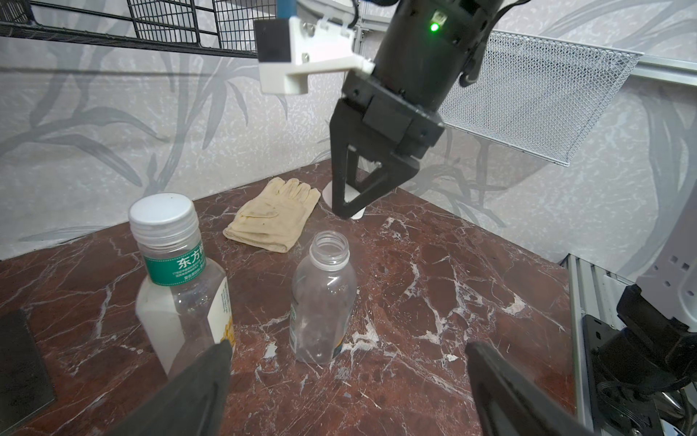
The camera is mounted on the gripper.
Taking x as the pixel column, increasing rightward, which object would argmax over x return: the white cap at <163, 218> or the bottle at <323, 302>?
the bottle

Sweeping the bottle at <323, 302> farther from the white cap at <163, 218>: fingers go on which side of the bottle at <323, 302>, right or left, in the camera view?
left

